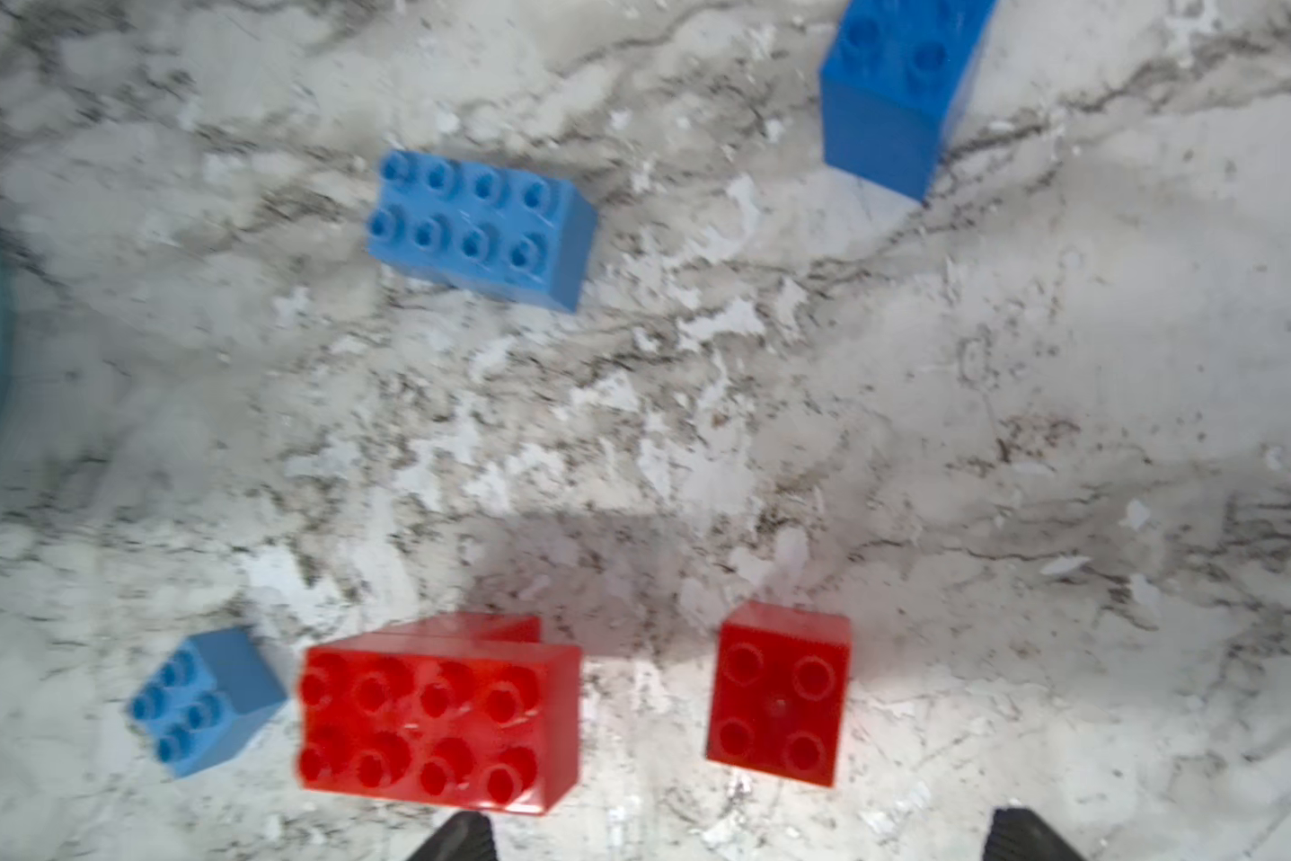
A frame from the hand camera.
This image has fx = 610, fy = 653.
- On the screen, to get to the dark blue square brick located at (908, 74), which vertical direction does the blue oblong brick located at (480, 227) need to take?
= up
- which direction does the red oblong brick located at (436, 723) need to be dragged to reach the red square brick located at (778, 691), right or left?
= right
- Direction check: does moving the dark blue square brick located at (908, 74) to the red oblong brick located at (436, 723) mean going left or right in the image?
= left
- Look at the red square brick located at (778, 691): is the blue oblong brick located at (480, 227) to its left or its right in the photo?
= left
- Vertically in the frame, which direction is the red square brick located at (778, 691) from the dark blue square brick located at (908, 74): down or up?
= down
